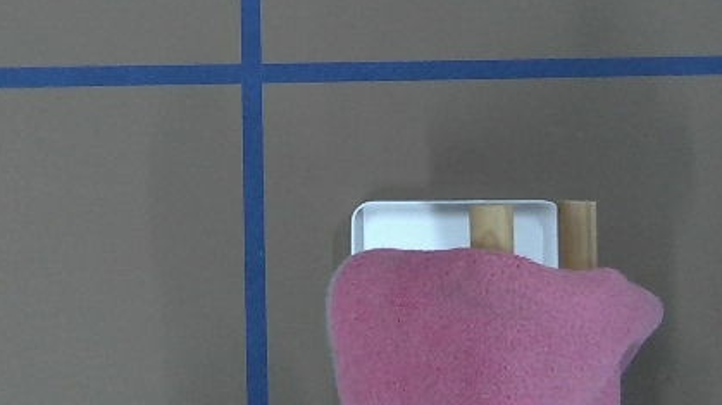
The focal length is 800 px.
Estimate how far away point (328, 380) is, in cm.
39.4
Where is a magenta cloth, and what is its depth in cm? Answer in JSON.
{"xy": [479, 361], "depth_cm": 26.3}
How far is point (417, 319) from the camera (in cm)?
27.5
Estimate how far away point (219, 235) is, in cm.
39.5
